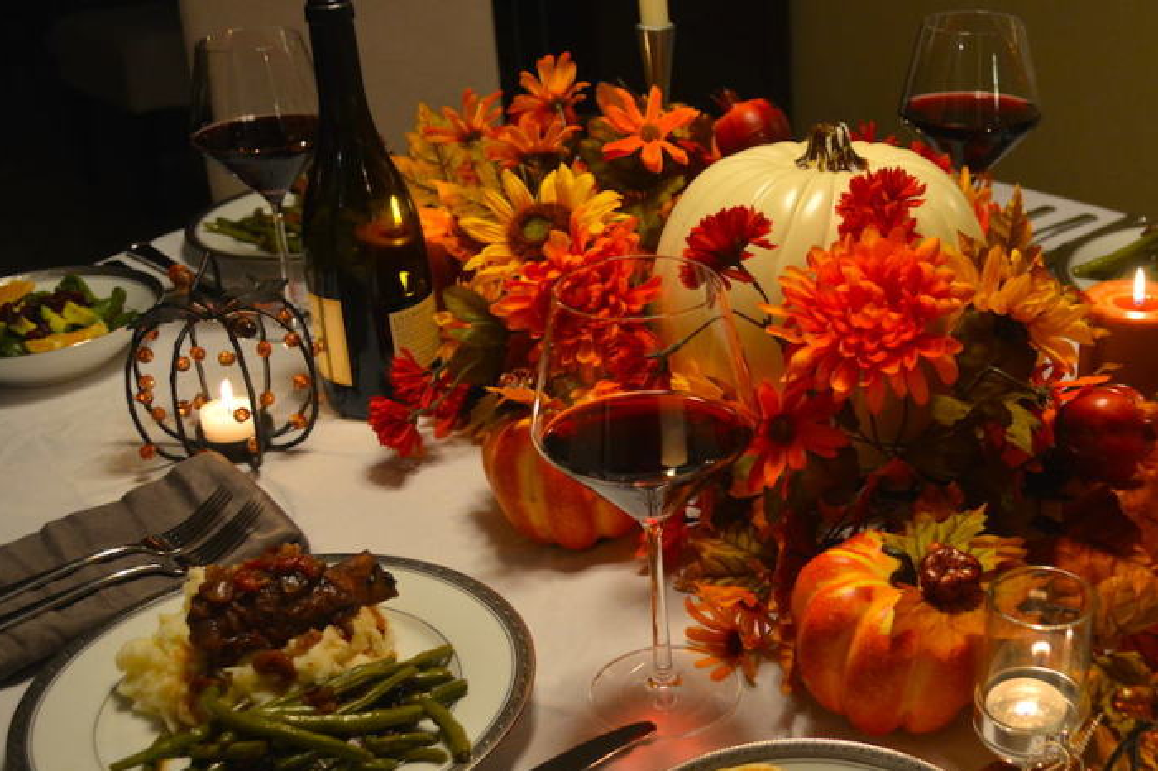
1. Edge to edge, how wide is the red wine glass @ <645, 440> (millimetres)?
I'd put it at 103 mm.
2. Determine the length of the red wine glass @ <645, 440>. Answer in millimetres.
It measures roughly 235 mm.
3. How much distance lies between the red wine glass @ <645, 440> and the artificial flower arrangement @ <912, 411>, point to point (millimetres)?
I get 176 mm.
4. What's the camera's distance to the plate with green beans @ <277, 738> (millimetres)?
About 953 mm.
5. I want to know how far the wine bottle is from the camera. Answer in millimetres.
That's 1303 mm.
